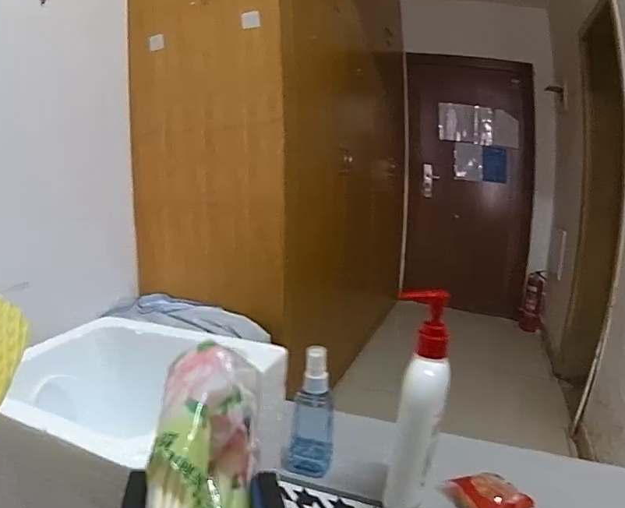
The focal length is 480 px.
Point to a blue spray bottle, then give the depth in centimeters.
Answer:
[311,417], 43.6 centimeters

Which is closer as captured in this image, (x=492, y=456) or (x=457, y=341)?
(x=492, y=456)

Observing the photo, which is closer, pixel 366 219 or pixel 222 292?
pixel 222 292

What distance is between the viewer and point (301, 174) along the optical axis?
1611 millimetres

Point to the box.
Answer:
(77, 409)

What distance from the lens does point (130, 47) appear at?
5.134 ft

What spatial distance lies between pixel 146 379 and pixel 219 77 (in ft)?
4.332

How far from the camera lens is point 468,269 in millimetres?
3767

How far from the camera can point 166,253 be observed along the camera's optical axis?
166.6 centimetres

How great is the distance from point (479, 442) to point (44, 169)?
1.334 m

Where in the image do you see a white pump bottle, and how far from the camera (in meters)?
(420, 425), 0.367 meters

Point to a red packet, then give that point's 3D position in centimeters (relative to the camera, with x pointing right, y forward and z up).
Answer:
(490, 499), at (17.5, 37.7, -20.9)

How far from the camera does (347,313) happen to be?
238.6cm

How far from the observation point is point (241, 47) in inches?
56.74

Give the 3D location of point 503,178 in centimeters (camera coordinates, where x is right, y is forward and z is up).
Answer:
(152.6, 357.7, 65.6)

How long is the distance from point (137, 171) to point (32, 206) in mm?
480

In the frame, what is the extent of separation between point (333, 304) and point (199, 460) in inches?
79.85

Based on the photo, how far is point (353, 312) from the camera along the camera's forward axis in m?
2.493

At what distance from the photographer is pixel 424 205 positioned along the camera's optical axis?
3.819 meters

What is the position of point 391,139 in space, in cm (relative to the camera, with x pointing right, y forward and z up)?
(56.1, 321.1, 79.2)
